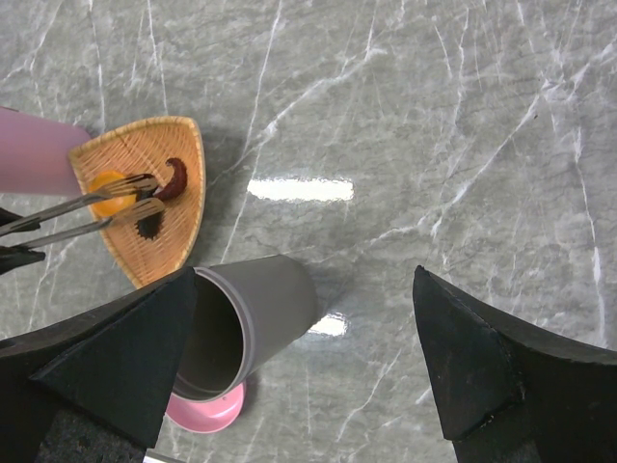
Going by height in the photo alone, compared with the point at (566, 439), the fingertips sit higher.
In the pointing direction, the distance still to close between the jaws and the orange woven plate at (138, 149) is 30.8 centimeters.
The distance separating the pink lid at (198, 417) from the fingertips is 41.2 centimeters.
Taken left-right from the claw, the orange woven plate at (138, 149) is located 22.6 centimeters left.
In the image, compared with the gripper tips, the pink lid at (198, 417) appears lower.
